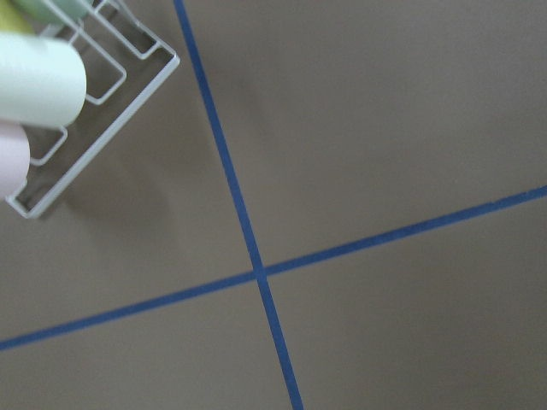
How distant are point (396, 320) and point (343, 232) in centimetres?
9.4

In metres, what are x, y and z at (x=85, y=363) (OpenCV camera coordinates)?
(-0.190, 0.157, 0.399)

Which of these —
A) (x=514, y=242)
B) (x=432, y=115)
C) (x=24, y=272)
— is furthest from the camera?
(x=24, y=272)

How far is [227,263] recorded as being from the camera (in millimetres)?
395

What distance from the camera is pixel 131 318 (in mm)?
399

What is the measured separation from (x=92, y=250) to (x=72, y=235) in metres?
0.029

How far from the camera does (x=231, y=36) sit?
0.427m

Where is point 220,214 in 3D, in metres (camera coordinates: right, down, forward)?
(-0.054, 0.008, 0.402)

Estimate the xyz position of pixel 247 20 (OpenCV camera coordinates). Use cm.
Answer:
(-2.8, -20.1, 42.7)

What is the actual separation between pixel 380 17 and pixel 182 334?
0.379 m

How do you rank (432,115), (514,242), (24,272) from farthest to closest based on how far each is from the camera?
(24,272), (432,115), (514,242)

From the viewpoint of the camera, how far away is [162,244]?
15.96 inches

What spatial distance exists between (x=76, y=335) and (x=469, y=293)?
0.386 m

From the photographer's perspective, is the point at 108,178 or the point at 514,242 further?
the point at 108,178

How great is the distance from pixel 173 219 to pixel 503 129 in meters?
0.336

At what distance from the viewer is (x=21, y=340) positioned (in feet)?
1.346

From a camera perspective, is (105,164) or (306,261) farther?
(105,164)

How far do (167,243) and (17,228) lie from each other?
16.8cm

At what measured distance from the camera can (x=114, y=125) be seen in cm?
42.7

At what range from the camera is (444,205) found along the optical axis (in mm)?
377

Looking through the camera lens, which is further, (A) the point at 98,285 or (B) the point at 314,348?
(A) the point at 98,285

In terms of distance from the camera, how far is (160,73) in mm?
428

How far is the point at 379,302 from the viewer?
1.223ft
